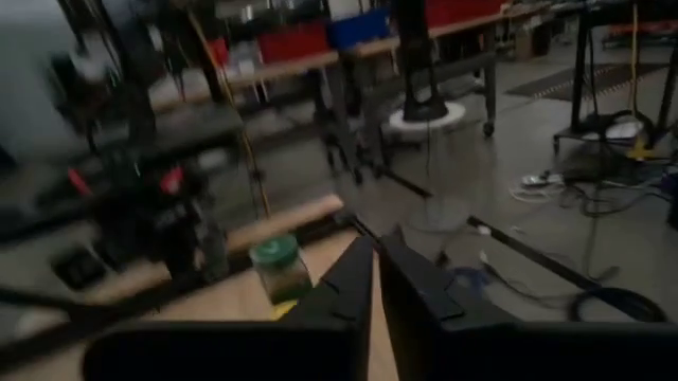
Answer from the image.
Q1. What depth does the camera see the lid @ (x=273, y=253) at in centimetres?
A1. 32 centimeters

Q2. The lid @ (x=273, y=253), left or right of the fingertips, and how much in centimetres?
A2. left: 7 centimeters

